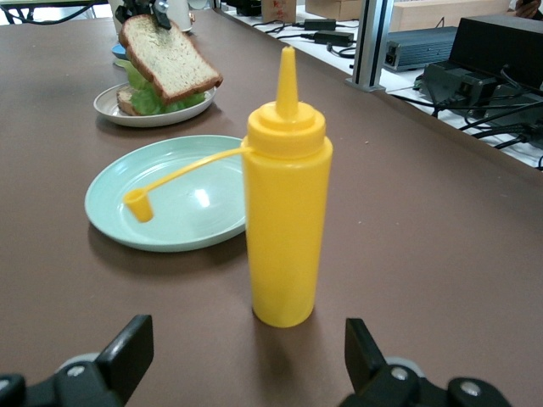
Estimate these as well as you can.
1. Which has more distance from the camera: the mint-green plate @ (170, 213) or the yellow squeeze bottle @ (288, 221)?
The mint-green plate.
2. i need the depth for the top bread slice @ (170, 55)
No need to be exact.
About 50 centimetres.
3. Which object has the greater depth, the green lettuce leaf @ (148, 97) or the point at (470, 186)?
The green lettuce leaf @ (148, 97).
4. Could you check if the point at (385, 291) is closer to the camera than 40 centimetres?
Yes.
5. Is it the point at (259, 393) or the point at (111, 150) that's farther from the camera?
The point at (111, 150).
